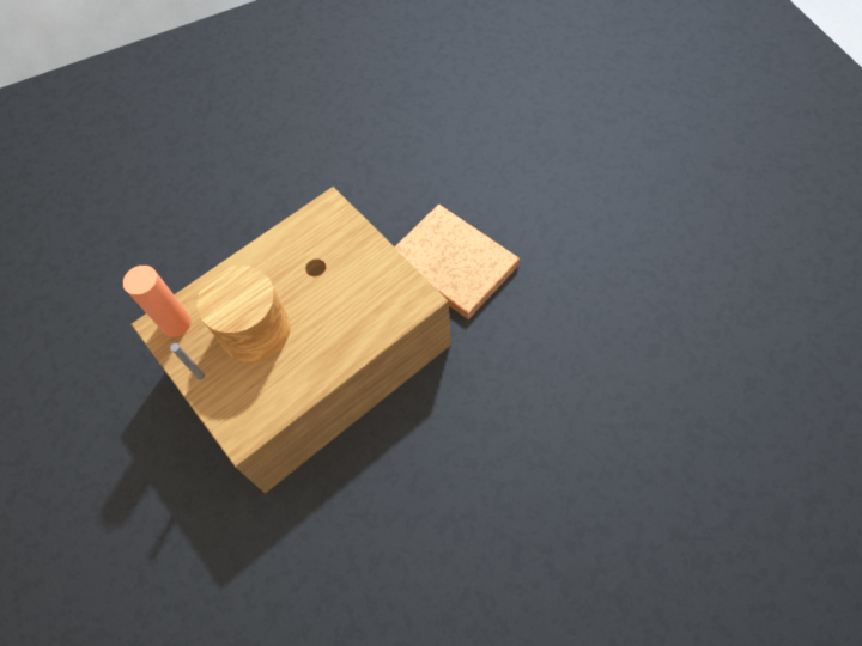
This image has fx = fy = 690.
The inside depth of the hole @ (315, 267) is 0.4 inches.
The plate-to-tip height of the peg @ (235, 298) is 1.6 inches.
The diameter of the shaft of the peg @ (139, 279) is 0.7 inches.
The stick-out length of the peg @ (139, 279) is 2.1 inches.
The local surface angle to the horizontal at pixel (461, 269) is 0°.
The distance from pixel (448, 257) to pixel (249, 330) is 6.8 inches.
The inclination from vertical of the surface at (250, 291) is 90°.
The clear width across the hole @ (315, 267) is 0.5 inches.
